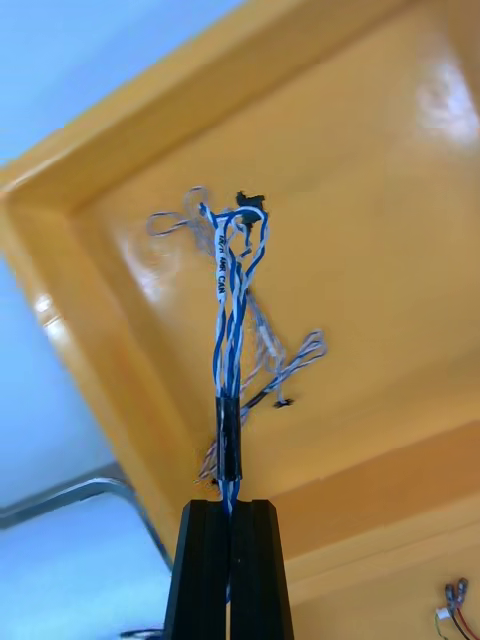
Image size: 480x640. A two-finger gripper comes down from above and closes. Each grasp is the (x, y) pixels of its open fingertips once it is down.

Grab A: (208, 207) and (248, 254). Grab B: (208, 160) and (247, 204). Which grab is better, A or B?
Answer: A

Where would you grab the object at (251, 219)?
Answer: [[190, 230], [267, 214]]

